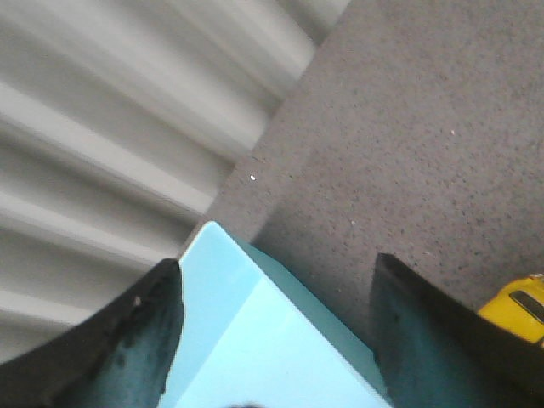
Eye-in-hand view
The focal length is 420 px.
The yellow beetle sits 0.26 metres from the camera.
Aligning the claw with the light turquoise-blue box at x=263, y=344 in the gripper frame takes 0.00 metres to the left and 0.22 metres down.
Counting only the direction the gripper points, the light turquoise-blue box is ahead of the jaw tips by 0.23 metres.
